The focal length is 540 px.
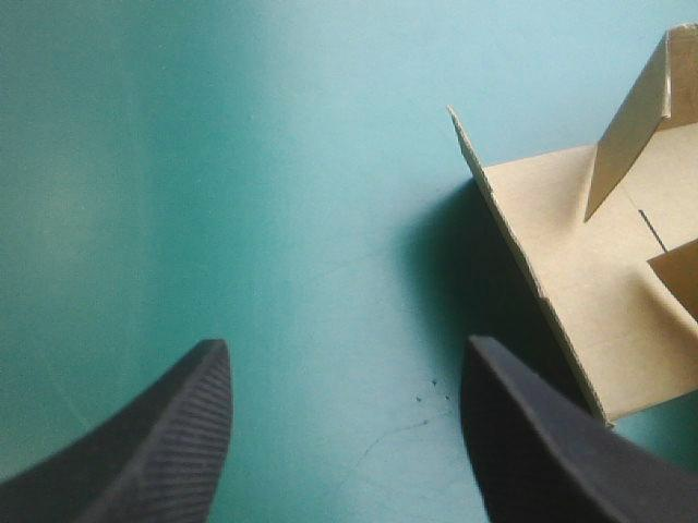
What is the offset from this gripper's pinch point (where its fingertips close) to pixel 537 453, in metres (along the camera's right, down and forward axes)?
(0.026, 0.001, -0.041)

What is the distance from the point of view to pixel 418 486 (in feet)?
0.924

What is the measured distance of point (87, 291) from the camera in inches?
12.16

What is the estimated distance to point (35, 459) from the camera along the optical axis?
10.58 inches

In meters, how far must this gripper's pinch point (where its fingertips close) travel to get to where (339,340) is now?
0.194

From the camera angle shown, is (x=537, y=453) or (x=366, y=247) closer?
(x=537, y=453)

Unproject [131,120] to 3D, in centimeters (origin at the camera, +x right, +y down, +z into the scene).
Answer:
(-14.3, -7.7, 36.4)

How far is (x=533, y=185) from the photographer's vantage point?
1.184 feet

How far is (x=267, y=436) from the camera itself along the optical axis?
28.5cm

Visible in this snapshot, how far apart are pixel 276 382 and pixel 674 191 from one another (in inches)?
11.41

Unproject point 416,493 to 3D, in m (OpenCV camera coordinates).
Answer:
(0.037, 0.133, 0.280)

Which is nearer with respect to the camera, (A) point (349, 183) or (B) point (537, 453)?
(B) point (537, 453)

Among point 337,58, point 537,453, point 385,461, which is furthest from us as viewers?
point 337,58

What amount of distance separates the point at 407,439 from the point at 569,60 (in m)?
0.320

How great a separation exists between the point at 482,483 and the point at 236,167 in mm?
284

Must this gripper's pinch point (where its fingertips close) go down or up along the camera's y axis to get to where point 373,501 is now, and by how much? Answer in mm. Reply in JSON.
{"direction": "down", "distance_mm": 104}

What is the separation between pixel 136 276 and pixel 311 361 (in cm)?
11.3

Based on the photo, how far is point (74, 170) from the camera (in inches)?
13.48

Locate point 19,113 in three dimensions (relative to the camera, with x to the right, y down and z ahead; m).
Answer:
(-0.213, -0.079, 0.357)

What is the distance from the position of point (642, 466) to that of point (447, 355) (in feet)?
0.815

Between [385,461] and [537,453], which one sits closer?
[537,453]

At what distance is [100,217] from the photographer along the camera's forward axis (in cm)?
33.0

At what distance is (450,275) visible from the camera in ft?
1.109

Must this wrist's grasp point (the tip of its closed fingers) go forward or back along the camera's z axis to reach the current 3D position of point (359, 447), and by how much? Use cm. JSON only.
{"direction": "forward", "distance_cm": 16.7}

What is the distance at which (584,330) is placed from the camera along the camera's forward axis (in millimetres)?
316

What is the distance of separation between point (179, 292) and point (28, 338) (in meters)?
0.080

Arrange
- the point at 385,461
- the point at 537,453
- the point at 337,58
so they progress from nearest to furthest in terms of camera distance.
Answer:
the point at 537,453, the point at 385,461, the point at 337,58
